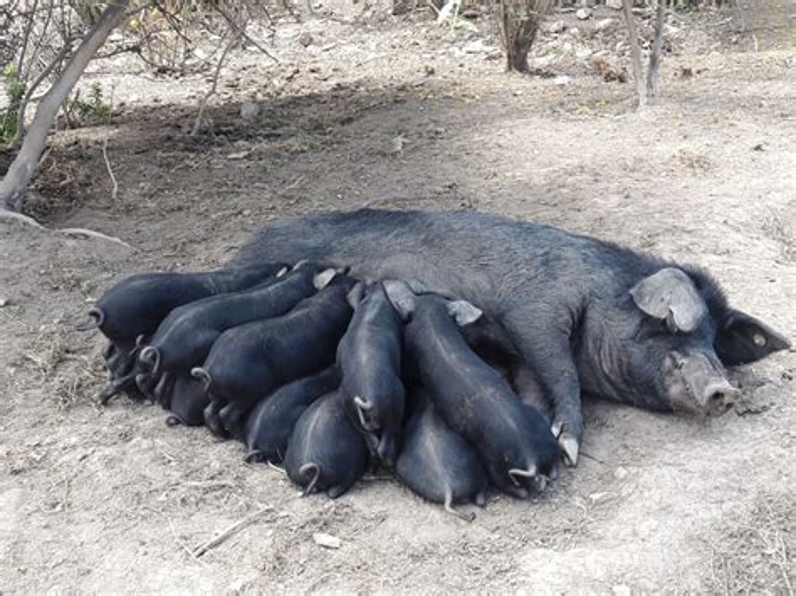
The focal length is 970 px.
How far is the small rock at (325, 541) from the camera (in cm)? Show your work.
Opposite edges: (312, 536), (341, 545)
Real size ≈ 8.4 cm
Size in pixels = √((341 - 312)² + (545 - 536)²) = 30 px
Distance = focal length · real size / size in pixels = 970 · 8.4 / 30 = 271.6 cm
